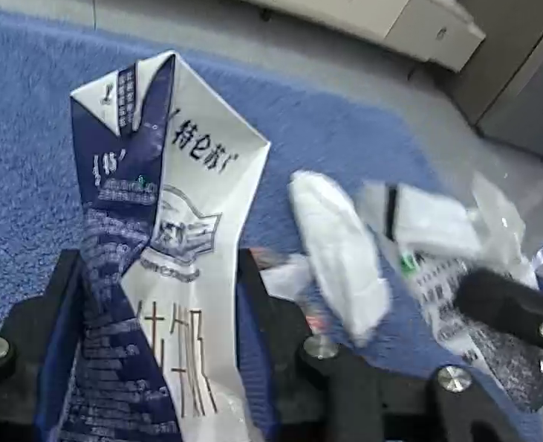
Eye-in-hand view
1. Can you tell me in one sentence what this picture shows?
A crumpled blue-and-white carton with Chinese writing is between the black jaws of a gripper, above a blue cloth or mat with a white crumpled item and some packaging lying on it.
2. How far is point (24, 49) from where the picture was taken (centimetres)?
26.1 centimeters
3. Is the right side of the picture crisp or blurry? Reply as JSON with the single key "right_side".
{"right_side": "blurry"}
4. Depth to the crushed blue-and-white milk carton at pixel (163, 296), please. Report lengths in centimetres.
10.6 centimeters
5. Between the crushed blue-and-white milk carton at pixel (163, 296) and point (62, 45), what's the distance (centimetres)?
25.7 centimeters
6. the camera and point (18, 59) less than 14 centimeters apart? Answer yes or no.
no
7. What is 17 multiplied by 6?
17 multiplied by 6 is 102.
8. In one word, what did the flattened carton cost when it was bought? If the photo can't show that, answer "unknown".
Unknown
